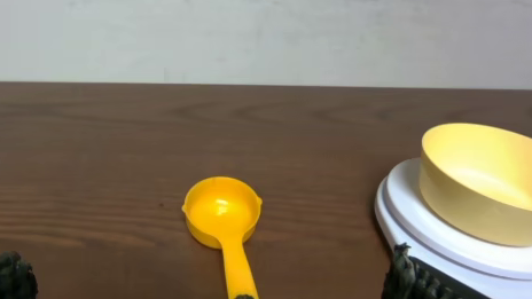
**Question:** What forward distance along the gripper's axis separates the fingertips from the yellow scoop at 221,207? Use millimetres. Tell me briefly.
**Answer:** Something like 218 millimeters.

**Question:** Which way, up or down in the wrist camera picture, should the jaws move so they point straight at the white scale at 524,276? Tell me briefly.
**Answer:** Down, as the camera sees it.

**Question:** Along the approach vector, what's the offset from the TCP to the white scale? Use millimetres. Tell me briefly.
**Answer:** I'd say 123 millimeters.

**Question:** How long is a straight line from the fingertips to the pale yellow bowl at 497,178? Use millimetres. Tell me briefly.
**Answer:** roughly 344 millimeters

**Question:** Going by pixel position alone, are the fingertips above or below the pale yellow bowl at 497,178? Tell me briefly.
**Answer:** In the image, the fingertips are below the pale yellow bowl at 497,178.

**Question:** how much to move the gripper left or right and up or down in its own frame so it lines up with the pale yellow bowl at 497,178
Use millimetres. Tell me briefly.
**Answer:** Shift 254 millimeters right and 98 millimeters down.

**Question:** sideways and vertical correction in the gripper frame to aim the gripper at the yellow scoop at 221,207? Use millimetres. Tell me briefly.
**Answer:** You'd move 9 millimeters right and 134 millimeters down.

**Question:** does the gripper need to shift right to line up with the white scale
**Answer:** Yes

